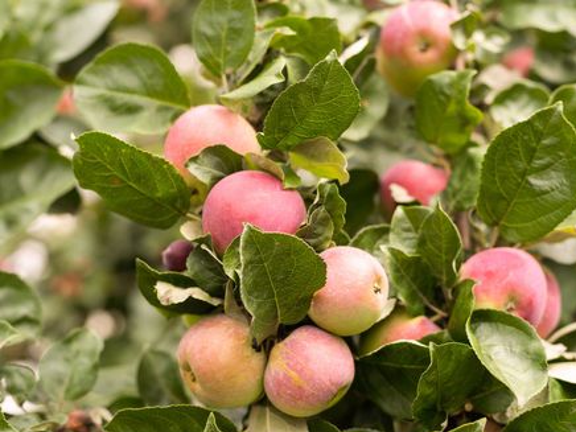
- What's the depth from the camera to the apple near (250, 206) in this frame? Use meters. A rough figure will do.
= 0.77
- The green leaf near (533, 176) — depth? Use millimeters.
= 815
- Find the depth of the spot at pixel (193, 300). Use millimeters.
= 795
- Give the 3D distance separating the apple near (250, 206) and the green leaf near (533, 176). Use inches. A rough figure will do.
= 7
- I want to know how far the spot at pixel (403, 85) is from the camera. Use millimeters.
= 969
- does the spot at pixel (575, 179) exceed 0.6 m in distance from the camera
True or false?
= True.
